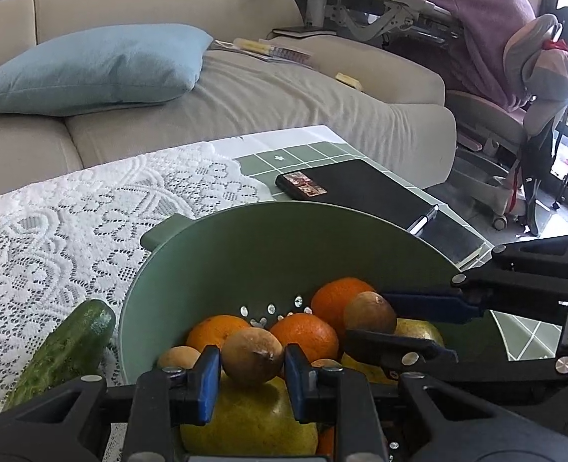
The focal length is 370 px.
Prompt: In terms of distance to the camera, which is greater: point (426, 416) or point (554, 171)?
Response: point (554, 171)

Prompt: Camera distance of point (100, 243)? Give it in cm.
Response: 30.5 cm

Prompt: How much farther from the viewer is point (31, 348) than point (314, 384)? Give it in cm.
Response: 9.9 cm

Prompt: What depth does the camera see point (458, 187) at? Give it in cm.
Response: 137.4 cm

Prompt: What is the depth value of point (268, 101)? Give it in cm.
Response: 68.7 cm

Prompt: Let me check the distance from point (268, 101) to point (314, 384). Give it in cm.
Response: 65.2 cm

